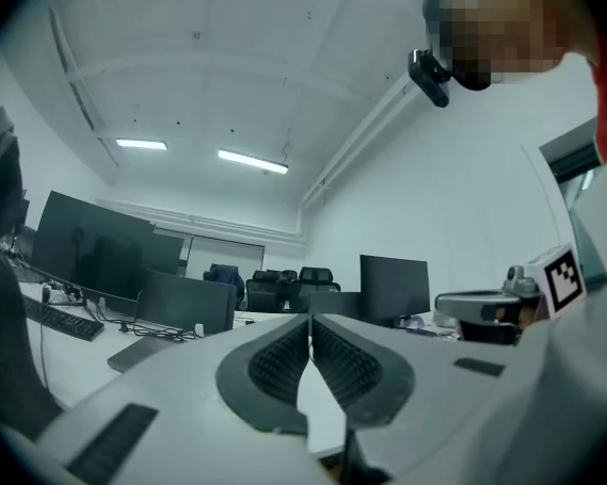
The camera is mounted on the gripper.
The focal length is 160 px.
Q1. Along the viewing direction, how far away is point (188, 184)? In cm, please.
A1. Around 316.0 centimetres

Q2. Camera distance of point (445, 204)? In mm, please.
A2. Around 1056 millimetres

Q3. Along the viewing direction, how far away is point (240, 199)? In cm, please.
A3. Around 351.7 centimetres

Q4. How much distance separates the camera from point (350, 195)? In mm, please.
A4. Around 2419 millimetres

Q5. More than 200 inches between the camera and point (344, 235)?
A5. No

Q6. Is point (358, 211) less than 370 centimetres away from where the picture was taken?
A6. Yes

